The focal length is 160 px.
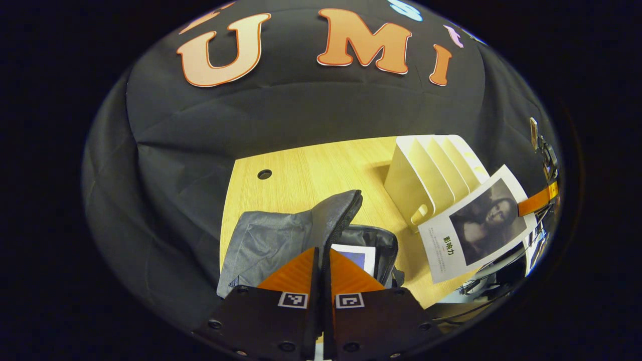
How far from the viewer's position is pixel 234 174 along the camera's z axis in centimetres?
59.9

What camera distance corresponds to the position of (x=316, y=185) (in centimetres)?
54.6

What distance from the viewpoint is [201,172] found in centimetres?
59.4

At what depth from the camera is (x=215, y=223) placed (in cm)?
79.4

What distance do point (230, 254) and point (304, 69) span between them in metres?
0.644

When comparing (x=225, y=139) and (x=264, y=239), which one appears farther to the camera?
(x=225, y=139)

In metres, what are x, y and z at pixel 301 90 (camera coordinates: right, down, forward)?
(-0.064, -0.366, 0.462)

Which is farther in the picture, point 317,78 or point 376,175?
point 376,175

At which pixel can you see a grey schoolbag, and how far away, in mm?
(271, 240), 350 mm

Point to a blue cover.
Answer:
(358, 255)

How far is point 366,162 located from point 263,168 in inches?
16.40

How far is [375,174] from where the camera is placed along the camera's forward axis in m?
0.579

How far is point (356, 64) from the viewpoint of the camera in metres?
0.397

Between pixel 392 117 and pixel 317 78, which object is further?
pixel 392 117

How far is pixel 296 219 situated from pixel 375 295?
1.138 feet

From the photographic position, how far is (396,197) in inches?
18.40

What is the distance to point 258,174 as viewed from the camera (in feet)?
1.944

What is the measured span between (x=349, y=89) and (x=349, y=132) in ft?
0.765

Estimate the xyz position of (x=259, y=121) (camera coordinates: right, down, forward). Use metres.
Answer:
(-0.227, -0.267, 0.528)
